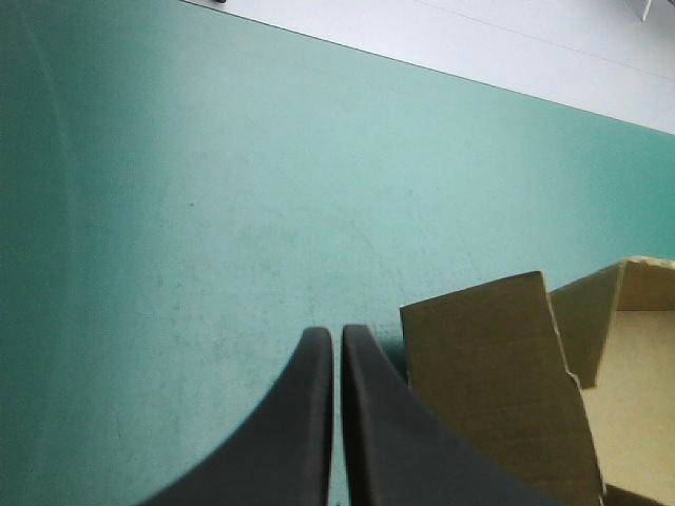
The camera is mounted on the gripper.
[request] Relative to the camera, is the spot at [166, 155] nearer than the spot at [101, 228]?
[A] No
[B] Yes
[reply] A
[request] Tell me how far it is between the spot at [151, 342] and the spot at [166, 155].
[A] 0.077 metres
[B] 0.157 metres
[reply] B
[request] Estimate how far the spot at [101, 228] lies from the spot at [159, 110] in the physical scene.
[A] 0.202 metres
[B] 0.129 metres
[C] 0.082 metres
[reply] B
